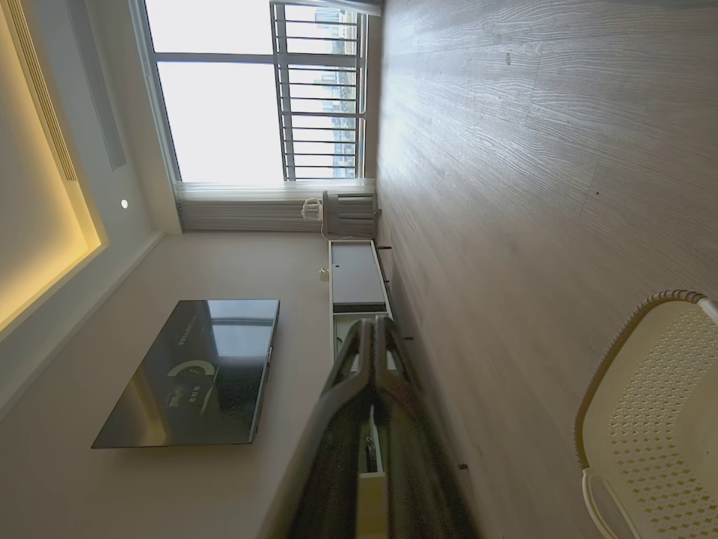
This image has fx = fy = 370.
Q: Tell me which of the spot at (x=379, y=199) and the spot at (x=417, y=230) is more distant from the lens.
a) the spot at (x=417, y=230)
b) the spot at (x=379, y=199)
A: b)
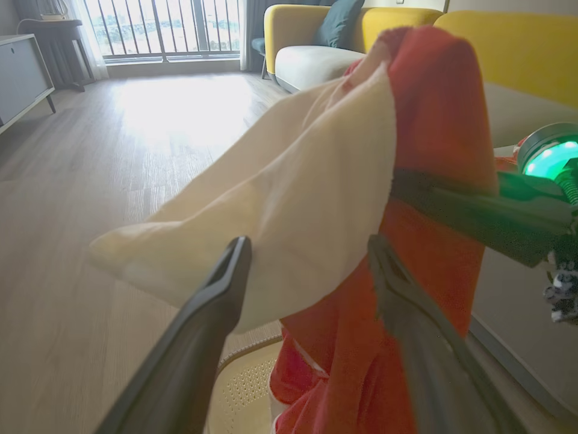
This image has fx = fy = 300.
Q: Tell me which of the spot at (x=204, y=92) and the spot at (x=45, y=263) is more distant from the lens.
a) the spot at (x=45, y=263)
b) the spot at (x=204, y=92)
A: b)
